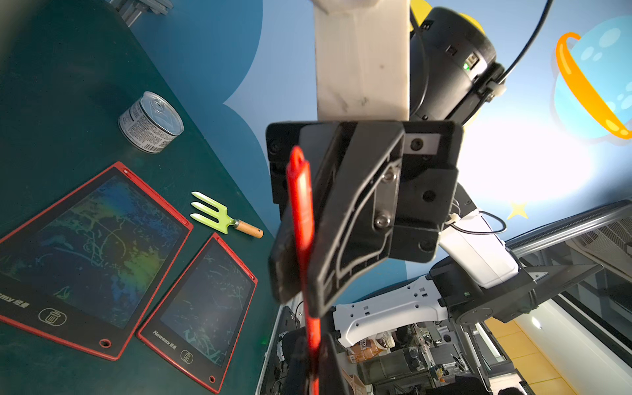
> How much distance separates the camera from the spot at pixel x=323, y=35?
92 mm
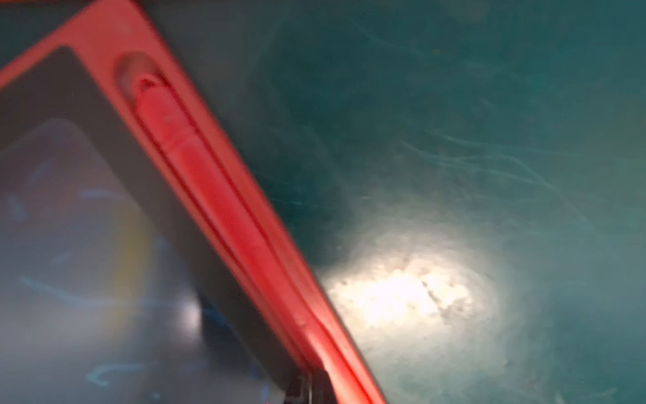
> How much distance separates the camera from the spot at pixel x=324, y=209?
82 mm
